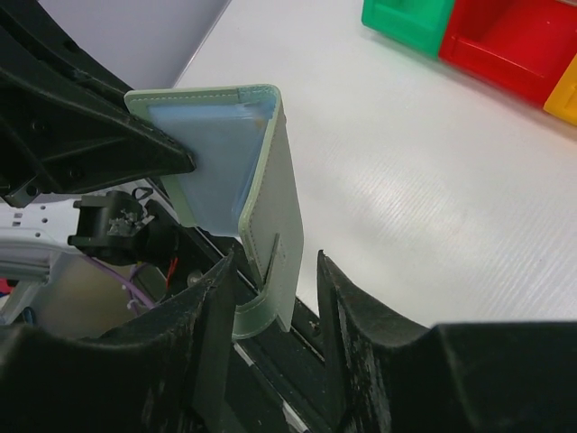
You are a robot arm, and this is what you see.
true distance the spot at pixel (447, 224) to the spot at pixel (319, 109): 9 inches
the spot at pixel (103, 53) ↔ the spot at pixel (422, 173) distance: 23 inches
camera-to-spot at pixel (319, 109) distance: 19 inches
depth at the spot at pixel (221, 255): 20 inches
the spot at pixel (103, 53) camera depth: 24 inches
